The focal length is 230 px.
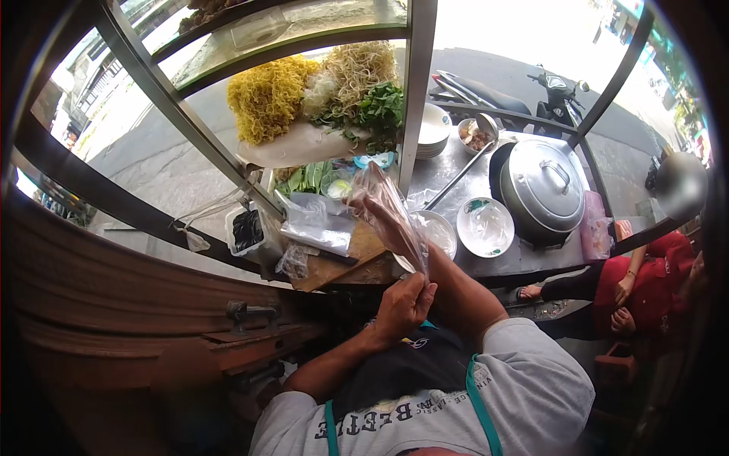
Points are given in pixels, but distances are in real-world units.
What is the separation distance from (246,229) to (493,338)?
0.569 meters

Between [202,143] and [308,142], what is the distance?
0.696 feet

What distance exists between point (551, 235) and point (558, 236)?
0.130 feet

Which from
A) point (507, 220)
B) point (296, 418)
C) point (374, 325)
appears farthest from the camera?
point (507, 220)

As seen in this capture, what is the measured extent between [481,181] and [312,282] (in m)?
0.622

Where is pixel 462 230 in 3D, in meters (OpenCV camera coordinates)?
(0.273, 0.023, 0.597)

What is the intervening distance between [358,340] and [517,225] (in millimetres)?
570

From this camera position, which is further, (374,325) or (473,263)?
(473,263)

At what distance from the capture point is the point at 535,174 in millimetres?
570

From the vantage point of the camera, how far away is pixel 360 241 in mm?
648

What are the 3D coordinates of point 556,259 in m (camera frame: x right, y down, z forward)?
(0.660, 0.127, 0.584)

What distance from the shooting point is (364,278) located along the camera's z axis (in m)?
0.634

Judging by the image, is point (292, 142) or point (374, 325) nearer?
point (374, 325)

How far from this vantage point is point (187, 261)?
1865mm

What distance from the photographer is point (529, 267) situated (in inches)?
23.24

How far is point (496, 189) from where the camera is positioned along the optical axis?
683 mm

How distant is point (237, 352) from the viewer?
266 mm

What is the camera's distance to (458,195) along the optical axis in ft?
2.309

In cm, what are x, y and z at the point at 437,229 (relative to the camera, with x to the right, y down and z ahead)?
(20.3, 2.0, 61.1)

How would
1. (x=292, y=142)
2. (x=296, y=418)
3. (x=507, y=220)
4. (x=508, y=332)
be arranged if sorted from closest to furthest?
(x=296, y=418) < (x=508, y=332) < (x=292, y=142) < (x=507, y=220)

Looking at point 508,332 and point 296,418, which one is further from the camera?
point 508,332

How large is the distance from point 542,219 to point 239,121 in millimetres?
837

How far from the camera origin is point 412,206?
700 mm
